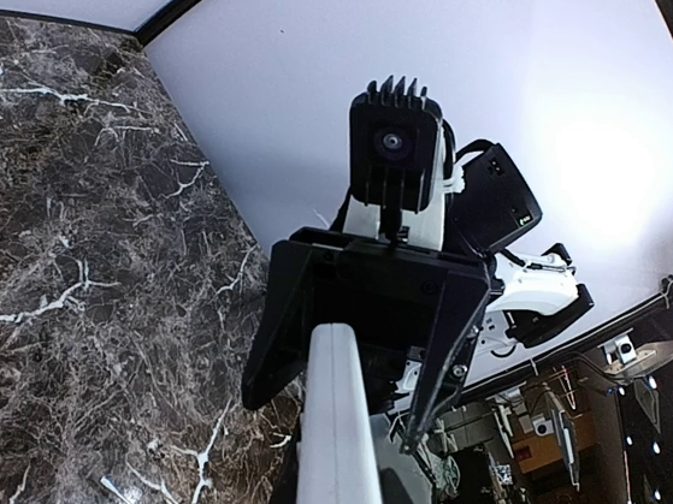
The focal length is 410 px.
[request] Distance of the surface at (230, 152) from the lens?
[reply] 0.77 metres.
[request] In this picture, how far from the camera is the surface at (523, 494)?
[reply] 3.56 metres.
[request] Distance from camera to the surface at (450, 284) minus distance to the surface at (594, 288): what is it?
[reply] -0.56 metres.
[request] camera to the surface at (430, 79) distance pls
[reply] 0.68 metres.
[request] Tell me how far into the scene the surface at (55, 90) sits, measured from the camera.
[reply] 0.41 metres.
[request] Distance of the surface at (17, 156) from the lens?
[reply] 0.33 metres.
